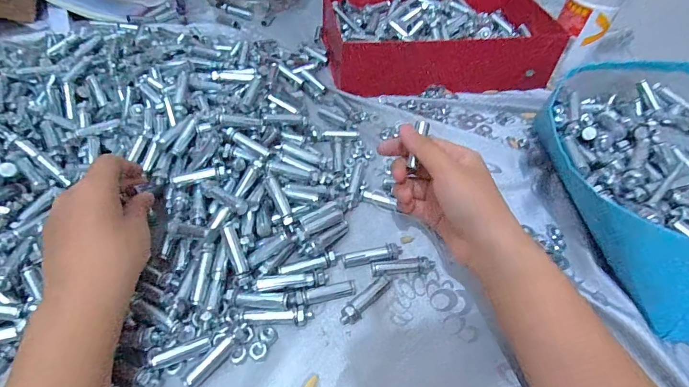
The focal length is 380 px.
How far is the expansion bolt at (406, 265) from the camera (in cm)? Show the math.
Opposite edges: (370, 268), (434, 264)
Actual size ≈ 5.7 cm
Size in pixels = √((434 - 370)² + (268 - 264)²) = 64 px
Distance = focal length · actual size / size in pixels = 380 · 5.7 / 64 = 33.8 cm
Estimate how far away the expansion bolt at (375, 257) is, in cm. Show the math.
Opposite edges: (341, 261), (401, 250)
Actual size ≈ 5.4 cm
Size in pixels = √((401 - 341)² + (261 - 250)²) = 61 px
Distance = focal length · actual size / size in pixels = 380 · 5.4 / 61 = 33.6 cm
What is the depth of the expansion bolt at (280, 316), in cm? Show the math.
Opposite edges: (240, 320), (313, 314)
Actual size ≈ 5.7 cm
Size in pixels = √((313 - 240)² + (320 - 314)²) = 73 px
Distance = focal length · actual size / size in pixels = 380 · 5.7 / 73 = 29.7 cm
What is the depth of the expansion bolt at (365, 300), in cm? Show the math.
Opposite edges: (385, 276), (342, 324)
Actual size ≈ 5.3 cm
Size in pixels = √((385 - 342)² + (324 - 276)²) = 64 px
Distance = focal length · actual size / size in pixels = 380 · 5.3 / 64 = 31.5 cm
